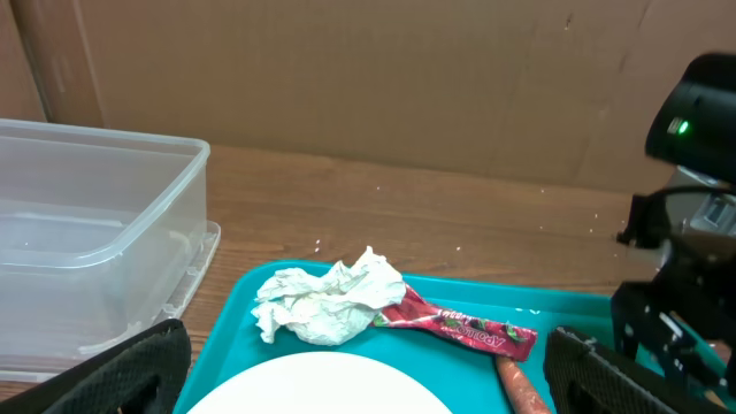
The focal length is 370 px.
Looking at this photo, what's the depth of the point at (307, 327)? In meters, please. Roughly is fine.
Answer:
0.27 m
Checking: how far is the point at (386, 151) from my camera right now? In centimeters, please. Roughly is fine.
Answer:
61 cm
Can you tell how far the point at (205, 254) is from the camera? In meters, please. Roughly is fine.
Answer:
0.36 m
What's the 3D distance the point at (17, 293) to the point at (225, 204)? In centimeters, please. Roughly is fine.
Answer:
25 cm
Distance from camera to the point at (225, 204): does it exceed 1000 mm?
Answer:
no
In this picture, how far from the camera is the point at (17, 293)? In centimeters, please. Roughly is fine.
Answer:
21 cm
